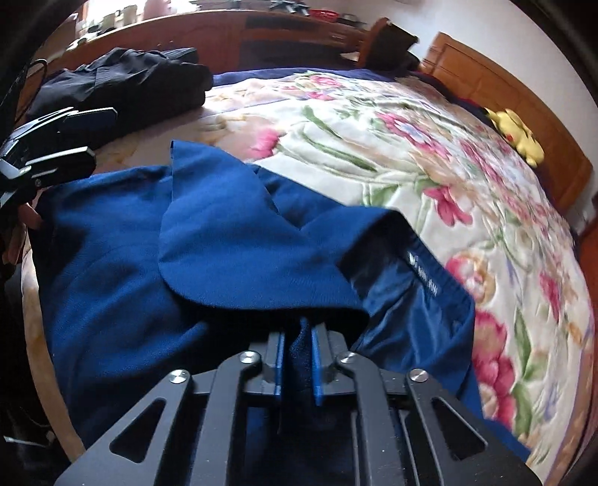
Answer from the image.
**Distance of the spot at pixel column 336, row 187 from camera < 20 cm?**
no

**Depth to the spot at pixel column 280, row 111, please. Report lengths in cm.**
31.2

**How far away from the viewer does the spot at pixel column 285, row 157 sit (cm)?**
25.0

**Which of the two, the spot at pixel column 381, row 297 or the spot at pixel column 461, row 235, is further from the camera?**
spot at pixel column 461, row 235

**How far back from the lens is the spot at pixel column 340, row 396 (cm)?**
6.1

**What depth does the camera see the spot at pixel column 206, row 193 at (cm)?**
15.2

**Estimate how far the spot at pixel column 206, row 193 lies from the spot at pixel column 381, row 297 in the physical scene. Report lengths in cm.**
15.2

